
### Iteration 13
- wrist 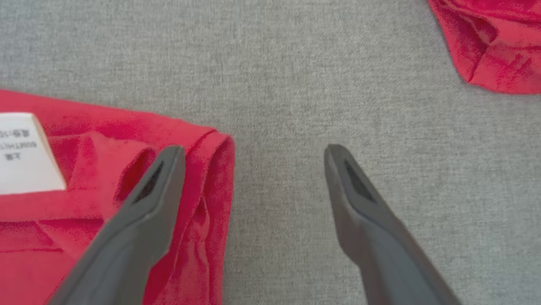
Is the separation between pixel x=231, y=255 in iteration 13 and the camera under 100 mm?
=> no

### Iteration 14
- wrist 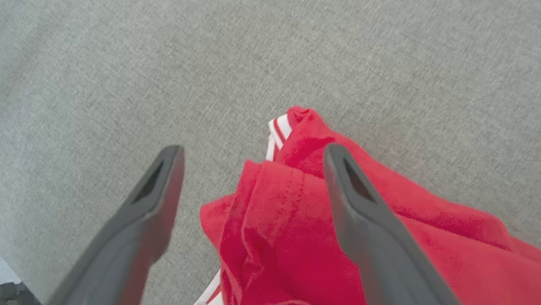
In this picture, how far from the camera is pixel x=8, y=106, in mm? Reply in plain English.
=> The z-distance from the camera to pixel x=8, y=106 is 250 mm.

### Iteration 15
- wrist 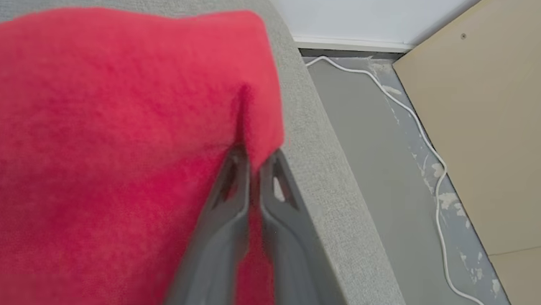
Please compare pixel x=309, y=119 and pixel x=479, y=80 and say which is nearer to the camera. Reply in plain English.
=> Of the two, pixel x=309, y=119 and pixel x=479, y=80, the one nearest the camera is pixel x=309, y=119.
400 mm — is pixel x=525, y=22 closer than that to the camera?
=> no

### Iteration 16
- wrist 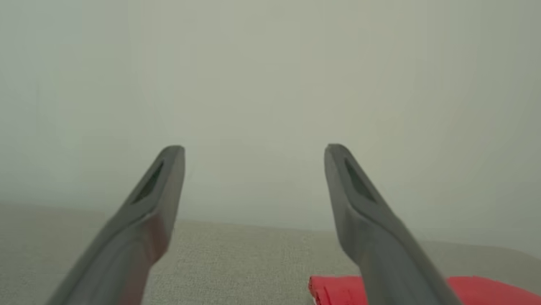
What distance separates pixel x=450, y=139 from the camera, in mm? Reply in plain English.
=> Seen from the camera, pixel x=450, y=139 lies at a depth of 578 mm.
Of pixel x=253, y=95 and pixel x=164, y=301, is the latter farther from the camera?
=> no
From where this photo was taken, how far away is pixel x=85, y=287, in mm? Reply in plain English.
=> Seen from the camera, pixel x=85, y=287 lies at a depth of 65 mm.
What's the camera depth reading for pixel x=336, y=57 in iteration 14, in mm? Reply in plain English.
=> The camera sees pixel x=336, y=57 in iteration 14 at a depth of 203 mm.
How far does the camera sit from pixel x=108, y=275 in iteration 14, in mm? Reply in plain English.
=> The z-distance from the camera to pixel x=108, y=275 in iteration 14 is 67 mm.
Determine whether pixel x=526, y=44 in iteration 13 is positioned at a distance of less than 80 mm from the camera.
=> no
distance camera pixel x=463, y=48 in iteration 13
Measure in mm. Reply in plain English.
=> The picture puts pixel x=463, y=48 in iteration 13 at a depth of 163 mm.
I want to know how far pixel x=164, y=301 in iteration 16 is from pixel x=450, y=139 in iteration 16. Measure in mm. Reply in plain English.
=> distance from pixel x=164, y=301 in iteration 16 to pixel x=450, y=139 in iteration 16 is roughly 487 mm
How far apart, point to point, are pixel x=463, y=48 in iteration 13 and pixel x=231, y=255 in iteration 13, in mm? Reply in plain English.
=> Going straight from pixel x=463, y=48 in iteration 13 to pixel x=231, y=255 in iteration 13 covers 141 mm.
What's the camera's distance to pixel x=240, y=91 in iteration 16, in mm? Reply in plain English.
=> Along the camera's viewing axis, pixel x=240, y=91 in iteration 16 is 558 mm out.
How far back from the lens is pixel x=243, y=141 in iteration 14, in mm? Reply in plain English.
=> From where the picture was taken, pixel x=243, y=141 in iteration 14 is about 203 mm away.
